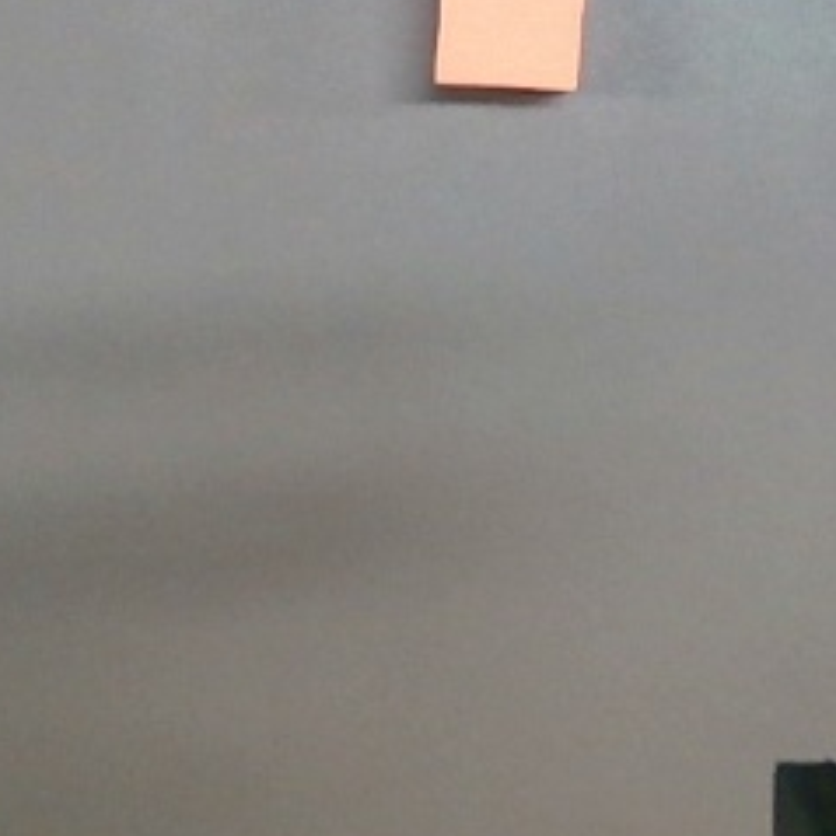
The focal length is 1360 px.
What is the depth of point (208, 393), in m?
0.63
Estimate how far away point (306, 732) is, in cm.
65.2
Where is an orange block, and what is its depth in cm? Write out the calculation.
Pixel: (508, 33)
Endpoints: (441, 10), (581, 17)
Apparent span = sqrt((581 - 441)^2 + (17 - 10)^2) = 140 px
Actual span: about 5.8 cm
Distance from the camera = focal length * actual span / apparent span = 1360 * 5.8 / 140 = 56.3 cm
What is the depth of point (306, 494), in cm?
63.9
